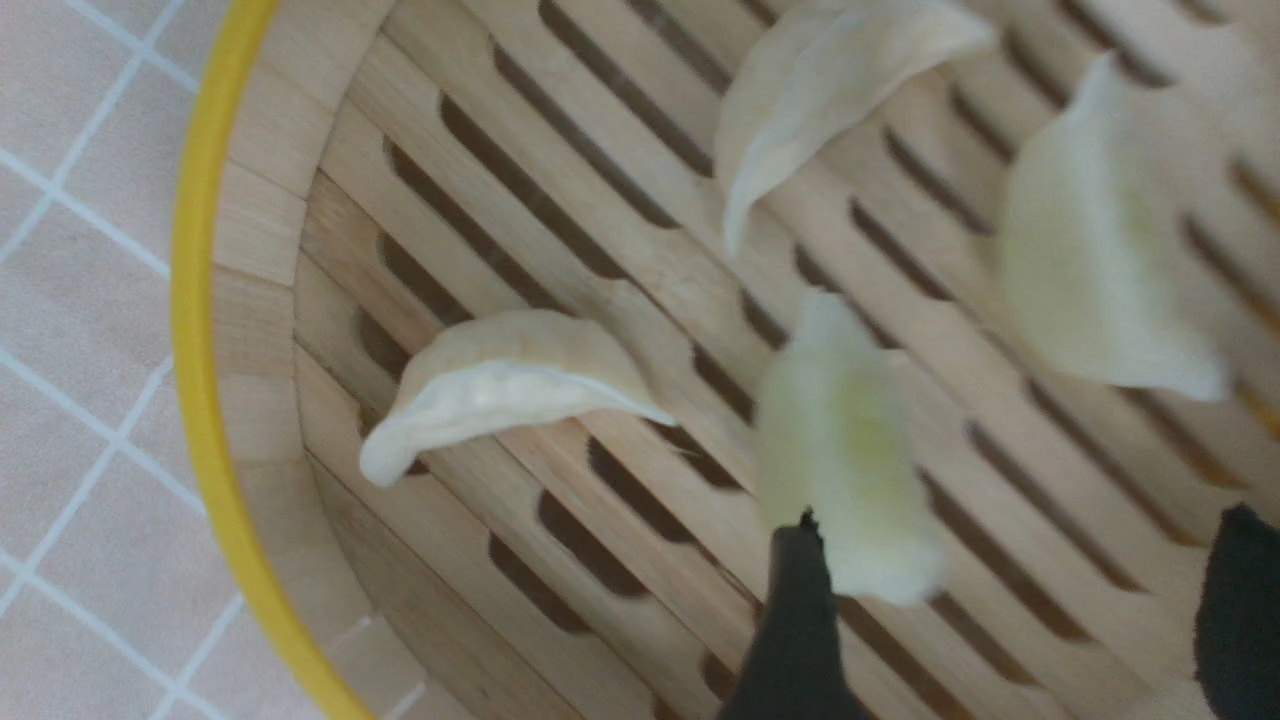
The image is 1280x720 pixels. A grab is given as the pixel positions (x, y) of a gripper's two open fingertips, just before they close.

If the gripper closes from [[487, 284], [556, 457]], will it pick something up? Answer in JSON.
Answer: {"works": true}

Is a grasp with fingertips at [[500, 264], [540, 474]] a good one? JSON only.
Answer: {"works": true}

